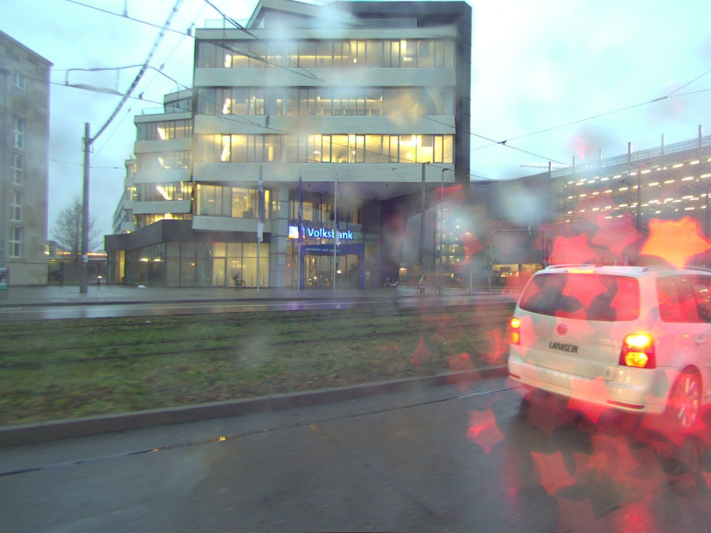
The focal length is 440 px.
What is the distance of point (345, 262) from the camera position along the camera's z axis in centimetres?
4110

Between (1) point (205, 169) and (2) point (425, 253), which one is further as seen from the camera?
(1) point (205, 169)

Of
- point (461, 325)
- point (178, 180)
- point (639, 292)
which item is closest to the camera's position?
point (639, 292)

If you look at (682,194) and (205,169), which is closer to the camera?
(205,169)

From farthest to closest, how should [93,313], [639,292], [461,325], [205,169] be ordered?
[205,169] > [93,313] > [461,325] > [639,292]

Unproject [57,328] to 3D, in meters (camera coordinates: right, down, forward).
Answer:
(-6.78, 1.35, 9.97)

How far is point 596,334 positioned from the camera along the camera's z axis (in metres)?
4.32

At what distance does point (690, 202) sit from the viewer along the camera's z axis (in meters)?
70.3

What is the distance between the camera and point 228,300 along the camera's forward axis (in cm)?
1899

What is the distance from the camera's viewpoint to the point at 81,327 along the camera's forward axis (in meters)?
10.2

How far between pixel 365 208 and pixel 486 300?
24734 mm

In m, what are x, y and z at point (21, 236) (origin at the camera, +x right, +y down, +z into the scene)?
(-22.50, -1.90, 29.59)

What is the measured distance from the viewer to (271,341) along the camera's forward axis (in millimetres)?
8344

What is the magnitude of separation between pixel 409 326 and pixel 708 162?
80.8 metres

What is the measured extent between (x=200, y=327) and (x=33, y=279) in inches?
1080

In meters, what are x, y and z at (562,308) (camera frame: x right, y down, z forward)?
(2.20, 0.42, 4.65)

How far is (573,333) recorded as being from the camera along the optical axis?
4481 mm

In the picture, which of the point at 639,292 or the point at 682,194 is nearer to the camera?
the point at 639,292

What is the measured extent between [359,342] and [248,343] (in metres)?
2.08

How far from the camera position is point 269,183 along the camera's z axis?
36.9m

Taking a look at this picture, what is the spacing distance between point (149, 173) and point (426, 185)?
3587 centimetres

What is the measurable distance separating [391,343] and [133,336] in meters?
5.02

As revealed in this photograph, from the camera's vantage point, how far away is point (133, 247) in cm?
4882
